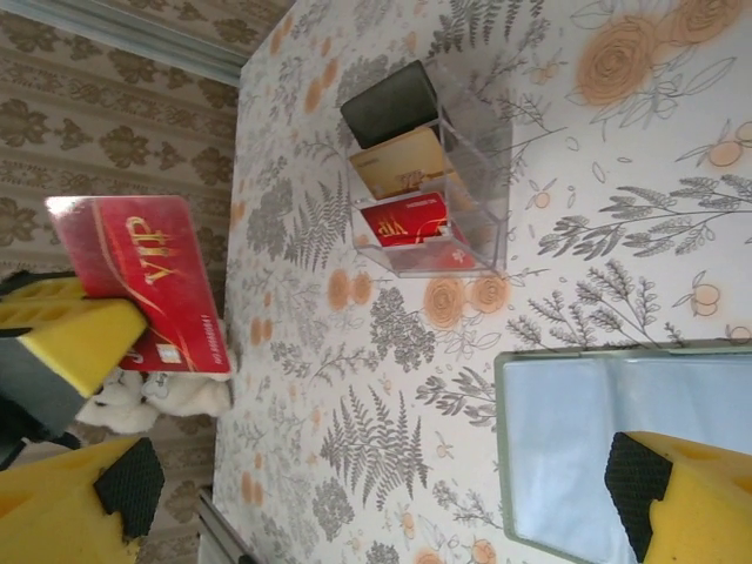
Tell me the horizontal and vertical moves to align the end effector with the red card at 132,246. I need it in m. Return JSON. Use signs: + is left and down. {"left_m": 0.094, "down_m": -0.011}
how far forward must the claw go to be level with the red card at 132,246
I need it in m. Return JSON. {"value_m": 0.093}
